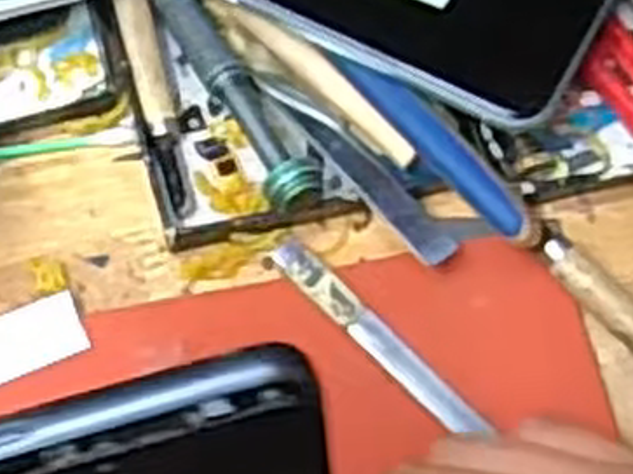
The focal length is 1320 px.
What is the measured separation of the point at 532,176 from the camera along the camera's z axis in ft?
1.297

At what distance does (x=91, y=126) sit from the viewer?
400 mm

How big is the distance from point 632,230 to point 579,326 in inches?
1.39

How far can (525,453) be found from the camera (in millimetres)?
321

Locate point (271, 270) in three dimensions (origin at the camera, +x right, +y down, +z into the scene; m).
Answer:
(-0.013, 0.010, 0.389)

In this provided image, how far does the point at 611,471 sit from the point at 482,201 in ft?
0.293

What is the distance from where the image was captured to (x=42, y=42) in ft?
1.341

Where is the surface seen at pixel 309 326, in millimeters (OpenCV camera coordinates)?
(-2, 25, 377)

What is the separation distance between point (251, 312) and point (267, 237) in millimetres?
24

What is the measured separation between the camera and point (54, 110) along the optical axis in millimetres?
401

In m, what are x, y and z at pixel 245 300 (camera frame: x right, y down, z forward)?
(-0.021, 0.018, 0.384)

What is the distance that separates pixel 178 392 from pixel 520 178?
0.196 meters

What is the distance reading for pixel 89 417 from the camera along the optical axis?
0.217 m

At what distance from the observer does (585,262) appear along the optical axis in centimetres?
38.5

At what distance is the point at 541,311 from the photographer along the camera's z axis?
388mm

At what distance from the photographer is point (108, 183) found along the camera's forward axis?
1.302 ft
